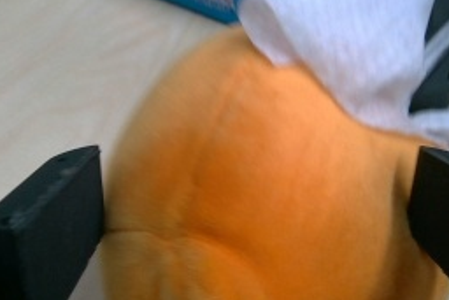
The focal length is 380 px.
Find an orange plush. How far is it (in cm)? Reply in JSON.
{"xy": [262, 257], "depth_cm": 8.4}
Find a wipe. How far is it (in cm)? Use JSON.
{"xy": [339, 23], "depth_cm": 11.1}
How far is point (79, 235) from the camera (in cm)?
8.3
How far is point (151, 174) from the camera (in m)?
0.09
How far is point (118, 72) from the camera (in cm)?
24.1
